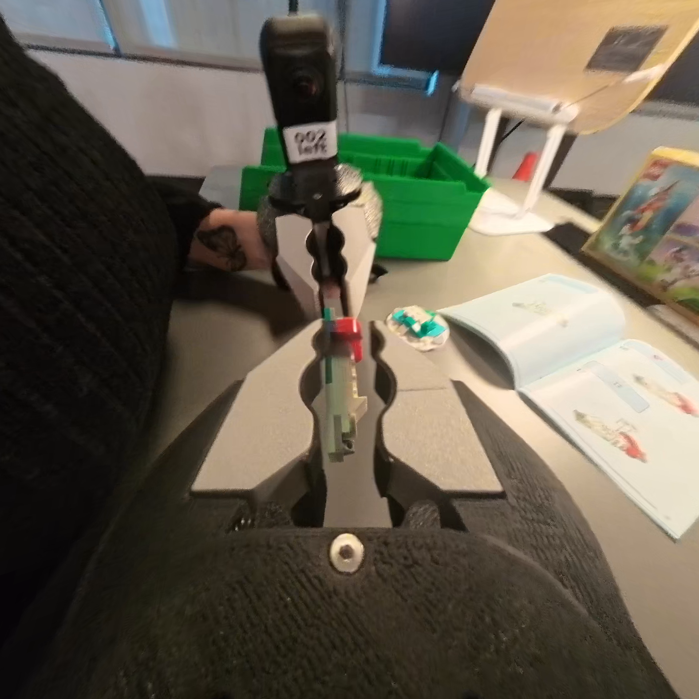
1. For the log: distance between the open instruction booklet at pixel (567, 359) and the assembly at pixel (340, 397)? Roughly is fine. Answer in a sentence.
Between the open instruction booklet at pixel (567, 359) and the assembly at pixel (340, 397), the distance is 266 mm.
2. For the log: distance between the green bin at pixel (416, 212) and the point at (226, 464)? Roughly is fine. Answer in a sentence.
Between the green bin at pixel (416, 212) and the point at (226, 464), the distance is 364 mm.
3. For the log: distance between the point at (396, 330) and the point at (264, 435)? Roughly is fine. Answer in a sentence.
Between the point at (396, 330) and the point at (264, 435), the distance is 236 mm.
